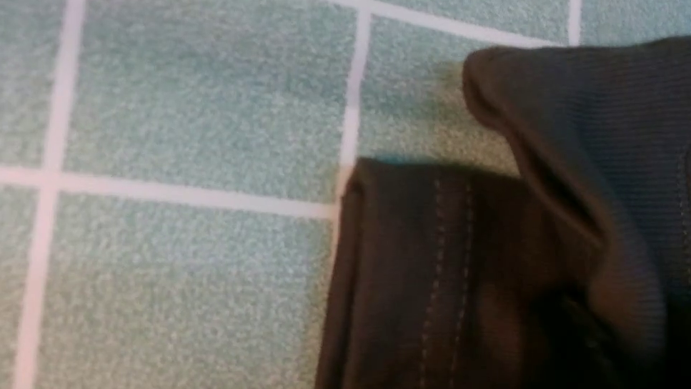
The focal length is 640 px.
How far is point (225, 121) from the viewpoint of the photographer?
0.380ft

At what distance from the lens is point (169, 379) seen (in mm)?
107

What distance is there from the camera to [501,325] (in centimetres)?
11.9

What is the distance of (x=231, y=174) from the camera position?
115 mm

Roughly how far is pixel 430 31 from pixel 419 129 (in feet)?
0.068

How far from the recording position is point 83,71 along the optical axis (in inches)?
4.34

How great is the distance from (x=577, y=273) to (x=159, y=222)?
76mm

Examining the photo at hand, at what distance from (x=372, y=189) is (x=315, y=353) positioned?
3.1 cm

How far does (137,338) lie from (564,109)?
86 millimetres

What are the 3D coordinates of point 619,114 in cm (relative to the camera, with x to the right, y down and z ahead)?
(5.3, -1.5, 12.4)

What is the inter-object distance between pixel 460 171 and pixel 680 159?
0.142ft

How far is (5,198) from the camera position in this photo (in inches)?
4.12

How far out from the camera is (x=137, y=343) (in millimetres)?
106

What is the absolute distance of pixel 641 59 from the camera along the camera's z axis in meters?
0.127

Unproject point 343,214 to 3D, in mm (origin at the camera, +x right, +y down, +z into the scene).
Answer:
(0, 4, 118)

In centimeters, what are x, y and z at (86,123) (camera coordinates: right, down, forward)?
(-4.3, -1.2, 10.9)

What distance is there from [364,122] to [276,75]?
1.9cm

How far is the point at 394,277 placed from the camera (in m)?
0.117
